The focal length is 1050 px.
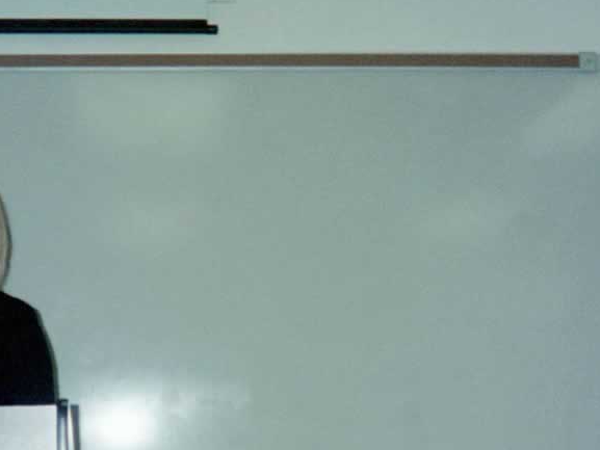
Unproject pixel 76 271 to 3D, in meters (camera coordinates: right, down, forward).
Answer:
(-0.59, 0.12, 2.75)

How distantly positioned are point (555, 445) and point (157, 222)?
3.96 feet

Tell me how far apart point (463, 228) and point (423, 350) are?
0.35 meters

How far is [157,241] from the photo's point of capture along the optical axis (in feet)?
9.17

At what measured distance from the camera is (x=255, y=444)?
273cm

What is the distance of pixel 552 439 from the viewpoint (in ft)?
9.34

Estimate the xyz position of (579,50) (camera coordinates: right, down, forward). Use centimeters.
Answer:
(77, -48, 310)

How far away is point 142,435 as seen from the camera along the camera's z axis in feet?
8.80

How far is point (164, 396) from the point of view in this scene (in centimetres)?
272

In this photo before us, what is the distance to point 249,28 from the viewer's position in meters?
2.98

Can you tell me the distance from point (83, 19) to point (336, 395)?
123 centimetres

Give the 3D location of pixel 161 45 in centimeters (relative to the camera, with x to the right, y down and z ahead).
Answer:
(-39, -50, 292)

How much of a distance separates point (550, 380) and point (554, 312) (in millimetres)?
185

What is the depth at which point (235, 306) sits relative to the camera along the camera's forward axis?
2789mm

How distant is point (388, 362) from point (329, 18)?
0.98 metres

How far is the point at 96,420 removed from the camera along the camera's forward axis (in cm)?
267

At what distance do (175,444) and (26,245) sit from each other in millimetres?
658

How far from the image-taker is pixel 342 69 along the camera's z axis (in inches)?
117
